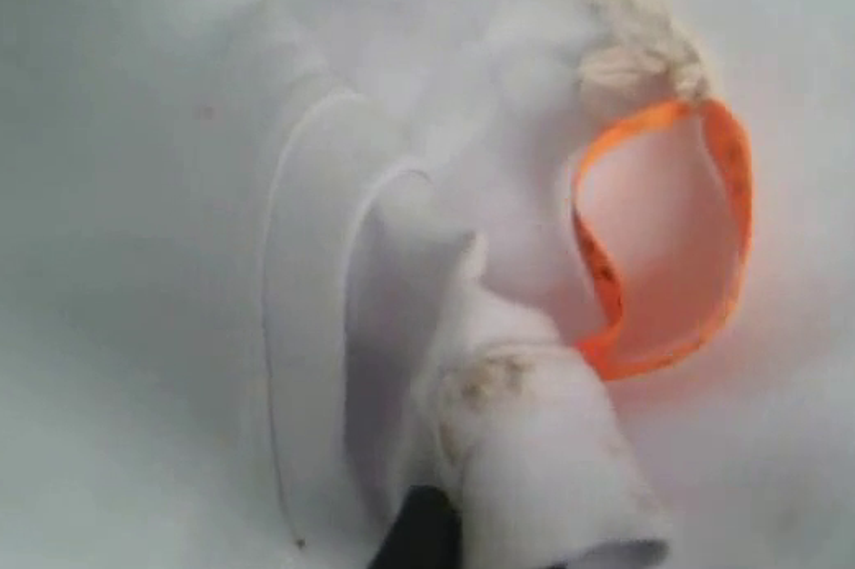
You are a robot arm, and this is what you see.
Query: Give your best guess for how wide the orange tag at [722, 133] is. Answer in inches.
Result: 1.1 inches.
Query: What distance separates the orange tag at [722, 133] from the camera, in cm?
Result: 12.5 centimetres.
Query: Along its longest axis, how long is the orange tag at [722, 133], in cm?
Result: 4.2 centimetres.
